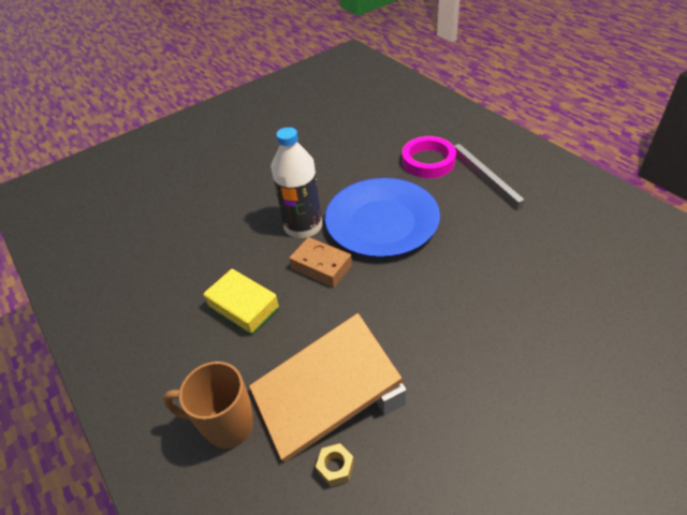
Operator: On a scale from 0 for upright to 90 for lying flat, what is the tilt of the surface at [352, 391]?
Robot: 74 degrees
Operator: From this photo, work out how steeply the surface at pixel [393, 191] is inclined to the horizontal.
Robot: 23 degrees
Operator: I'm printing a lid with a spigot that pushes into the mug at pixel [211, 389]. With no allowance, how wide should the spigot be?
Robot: 0.068 metres
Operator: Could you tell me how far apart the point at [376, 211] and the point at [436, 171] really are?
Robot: 0.146 metres
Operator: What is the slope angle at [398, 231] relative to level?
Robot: 0 degrees
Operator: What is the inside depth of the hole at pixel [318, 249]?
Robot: 0.004 metres
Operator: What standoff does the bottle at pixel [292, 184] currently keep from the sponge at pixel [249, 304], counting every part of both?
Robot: 0.128 metres
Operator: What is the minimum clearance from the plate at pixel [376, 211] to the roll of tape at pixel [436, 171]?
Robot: 0.044 metres
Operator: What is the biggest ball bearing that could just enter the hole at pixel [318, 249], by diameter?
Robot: 0.018 metres
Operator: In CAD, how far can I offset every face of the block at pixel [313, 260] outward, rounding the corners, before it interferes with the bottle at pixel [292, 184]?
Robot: 0.027 metres
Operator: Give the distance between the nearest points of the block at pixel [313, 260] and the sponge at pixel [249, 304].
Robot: 0.071 metres
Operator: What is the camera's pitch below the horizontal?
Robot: 47 degrees
